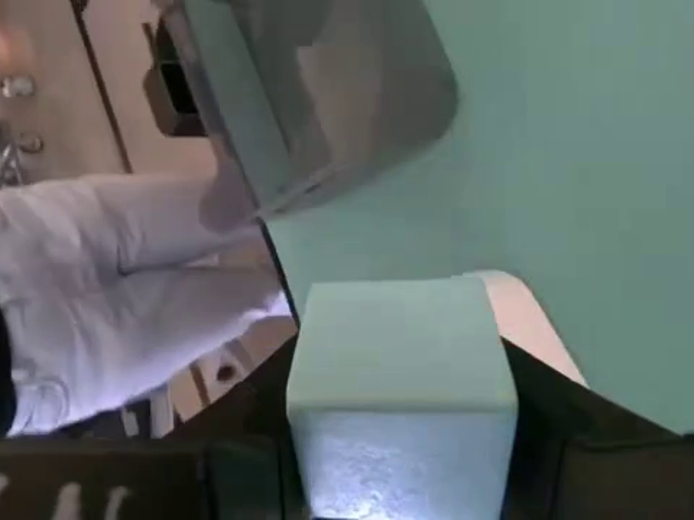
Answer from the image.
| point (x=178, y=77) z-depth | 31.5 cm |
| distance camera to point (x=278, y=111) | 31.4 cm |
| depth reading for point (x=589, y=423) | 6.2 cm |
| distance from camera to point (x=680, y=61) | 17.7 cm |
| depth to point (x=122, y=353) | 64.6 cm |
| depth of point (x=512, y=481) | 7.3 cm |
